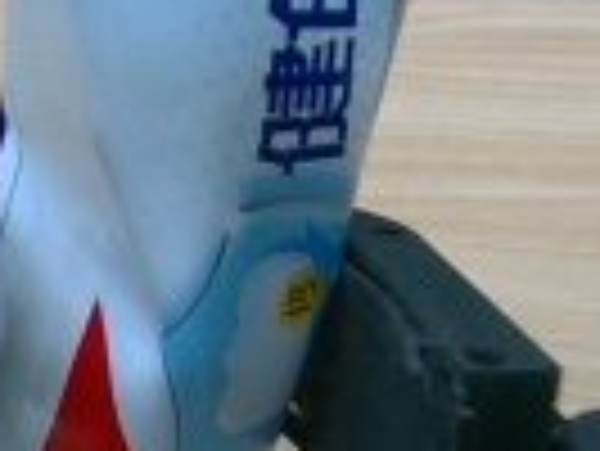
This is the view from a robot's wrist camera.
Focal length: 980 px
Query: what is the distance from camera to the spot at (457, 196) minus the distance to the spot at (227, 33)
(in m) Number only.
Result: 0.223
Query: what is the distance from camera to the spot at (426, 60) minus the distance to the spot at (146, 214)
(in m) Number only.
Result: 0.272
Query: what is the distance from camera to the spot at (394, 173) minus the distance to the spot at (42, 363)
(in m) Number only.
Result: 0.224
Query: In three-dimensional space, how far apart are the spot at (146, 214) and the spot at (426, 60) (m)? Number only.
Result: 0.282
Query: If you stretched a string from the spot at (227, 33) straight to the spot at (457, 196), how long would it be (m)? Number only.
Result: 0.228
Query: From the camera's point of view, is the spot at (403, 385) more than 0.2 m away? (Y/N)
Result: N
